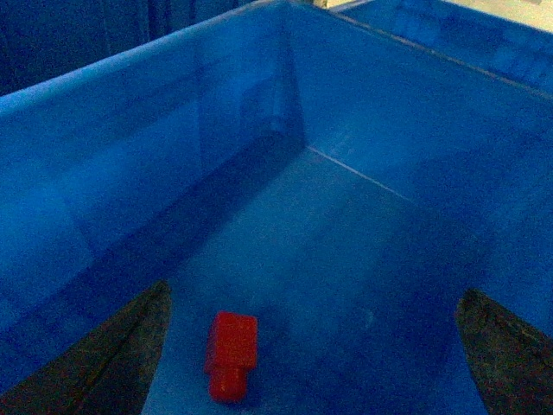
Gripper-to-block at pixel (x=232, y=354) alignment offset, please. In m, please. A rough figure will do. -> Left by 0.04 metres / down by 0.14 metres
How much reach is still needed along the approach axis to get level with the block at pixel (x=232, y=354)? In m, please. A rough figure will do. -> 0.09 metres
